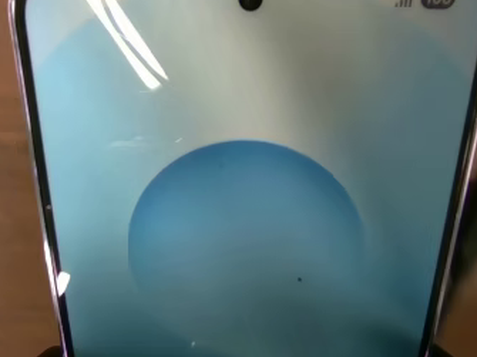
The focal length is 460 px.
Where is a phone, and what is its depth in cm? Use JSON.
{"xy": [252, 87], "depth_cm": 7.2}
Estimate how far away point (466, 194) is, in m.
0.147
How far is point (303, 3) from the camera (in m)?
0.068
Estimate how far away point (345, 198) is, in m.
0.079
